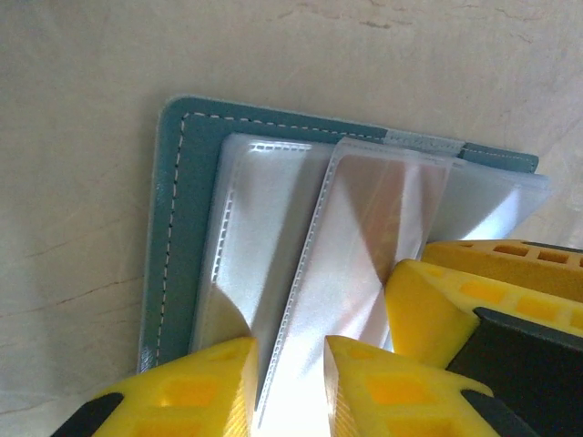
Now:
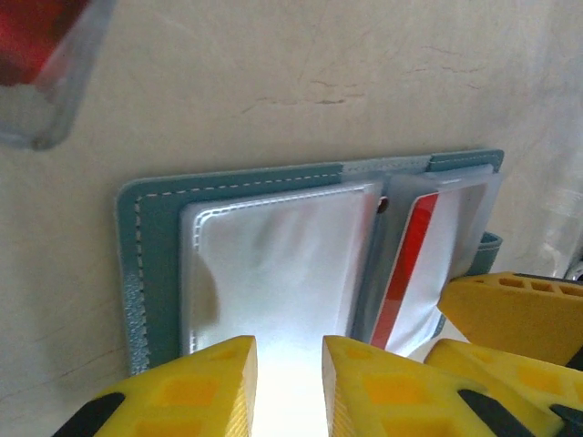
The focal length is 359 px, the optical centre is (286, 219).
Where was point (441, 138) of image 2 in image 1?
[485, 95]
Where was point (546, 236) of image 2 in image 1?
[576, 229]
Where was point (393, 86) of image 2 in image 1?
[443, 21]
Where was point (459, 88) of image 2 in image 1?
[510, 38]
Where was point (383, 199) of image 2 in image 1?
moved
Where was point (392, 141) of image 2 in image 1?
[435, 87]
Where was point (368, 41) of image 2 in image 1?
out of view
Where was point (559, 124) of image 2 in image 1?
out of view
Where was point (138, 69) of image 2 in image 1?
out of view
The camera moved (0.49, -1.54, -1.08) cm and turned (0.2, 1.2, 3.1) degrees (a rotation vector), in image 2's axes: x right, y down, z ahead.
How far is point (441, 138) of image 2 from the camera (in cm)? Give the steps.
Same point in image 1: (485, 95)
Lens distortion: small
With the camera's turn undone = (485, 95) rotated by (-0.2, -1.2, -3.1) degrees = (468, 88)
Disparity in y = 88 - 138 = -50 px
Pixels from centre = 88 - 219 = -131 px
Depth = (focal length · move down - pixels from centre · move ahead) / disparity = (359 · (-1.54) - (-131) · (-1.08)) / (-50) = (-552.86 - 141.48) / (-50) = -694.34 / (-50) = 13.9 cm
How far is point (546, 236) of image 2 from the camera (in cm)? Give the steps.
Same point in image 1: (576, 229)
Lens distortion: small
With the camera's turn undone = (576, 229) rotated by (-0.2, -1.2, -3.1) degrees = (564, 215)
Disparity in y = 215 - 236 = -21 px
Pixels from centre = 215 - 219 = -4 px
Depth = (focal length · move down - pixels from centre · move ahead) / disparity = (359 · (-1.54) - (-4) · (-1.08)) / (-21) = (-552.86 - 4.32) / (-21) = -557.18 / (-21) = 26.5 cm
